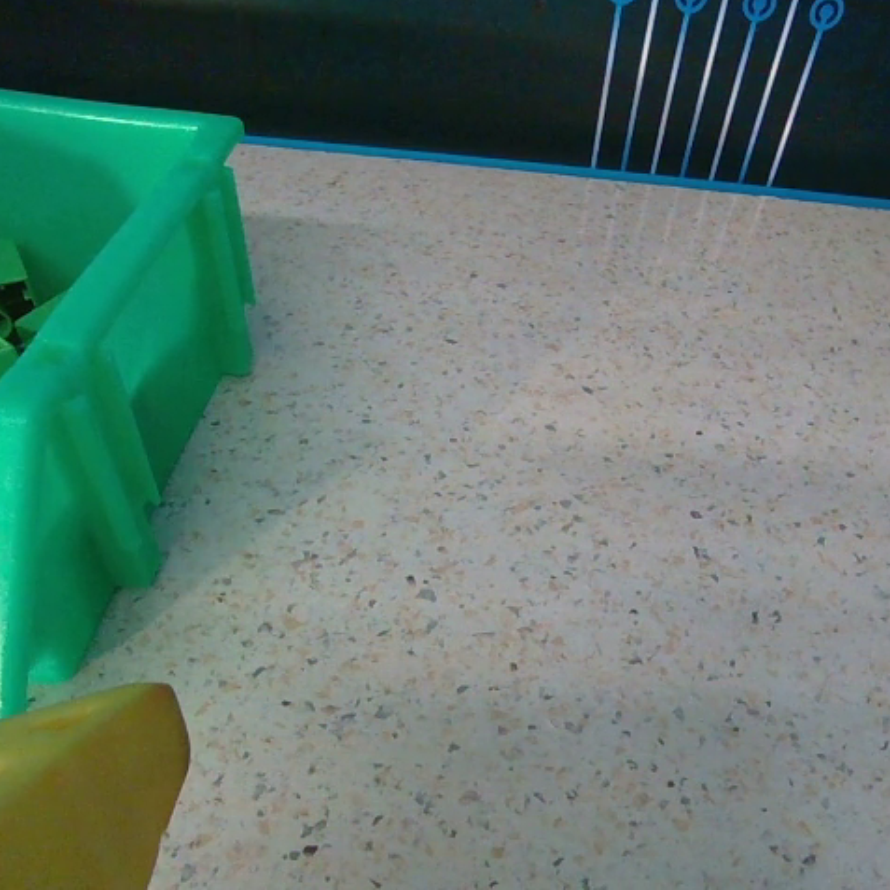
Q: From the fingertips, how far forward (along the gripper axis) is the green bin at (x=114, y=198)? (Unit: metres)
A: approx. 0.181m
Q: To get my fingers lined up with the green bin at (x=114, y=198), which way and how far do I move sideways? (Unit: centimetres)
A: left: 14.0cm
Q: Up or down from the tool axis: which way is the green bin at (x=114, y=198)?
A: up
